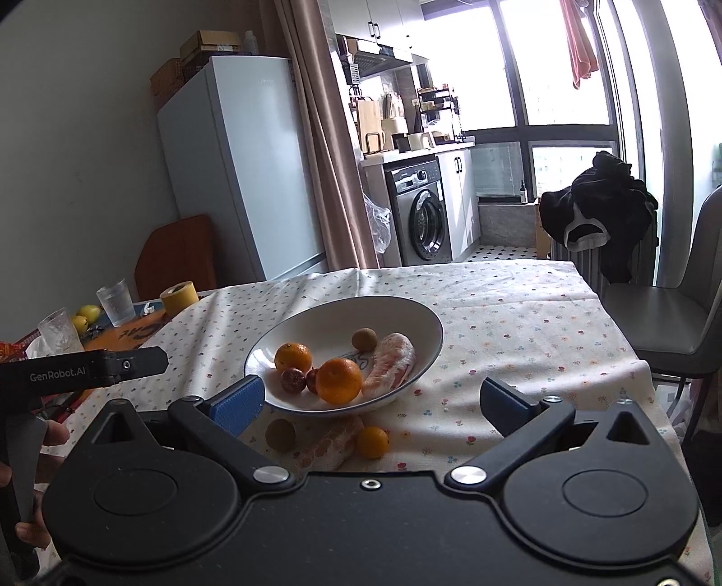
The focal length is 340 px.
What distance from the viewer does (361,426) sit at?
0.856 feet

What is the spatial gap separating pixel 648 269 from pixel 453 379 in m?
1.157

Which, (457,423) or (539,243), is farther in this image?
(539,243)

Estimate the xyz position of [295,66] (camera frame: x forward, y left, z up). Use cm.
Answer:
(112.5, 30.7, 94.9)

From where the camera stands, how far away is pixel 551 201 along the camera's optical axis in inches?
42.40

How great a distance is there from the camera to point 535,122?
2219 millimetres

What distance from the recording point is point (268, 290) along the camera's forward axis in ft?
2.104

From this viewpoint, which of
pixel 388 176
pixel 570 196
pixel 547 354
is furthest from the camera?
pixel 388 176

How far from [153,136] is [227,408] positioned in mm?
1621

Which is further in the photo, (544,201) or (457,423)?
(544,201)

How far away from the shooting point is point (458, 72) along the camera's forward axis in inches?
94.48

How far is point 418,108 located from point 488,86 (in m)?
0.664

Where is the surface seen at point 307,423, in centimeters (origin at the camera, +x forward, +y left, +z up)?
(29.3, 5.7, -11.7)

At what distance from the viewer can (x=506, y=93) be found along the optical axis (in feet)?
7.405

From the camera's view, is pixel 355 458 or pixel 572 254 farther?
pixel 572 254

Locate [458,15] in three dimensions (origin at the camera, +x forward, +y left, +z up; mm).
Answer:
(2076, -765, 2449)

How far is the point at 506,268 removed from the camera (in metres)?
0.526

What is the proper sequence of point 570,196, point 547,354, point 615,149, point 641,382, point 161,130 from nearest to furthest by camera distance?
1. point 641,382
2. point 547,354
3. point 570,196
4. point 161,130
5. point 615,149

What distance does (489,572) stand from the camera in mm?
33

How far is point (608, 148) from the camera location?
1.942 meters

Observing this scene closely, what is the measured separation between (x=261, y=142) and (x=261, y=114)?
11.2cm

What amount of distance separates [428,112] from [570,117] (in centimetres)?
124.2

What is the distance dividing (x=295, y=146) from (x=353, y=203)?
0.356 meters
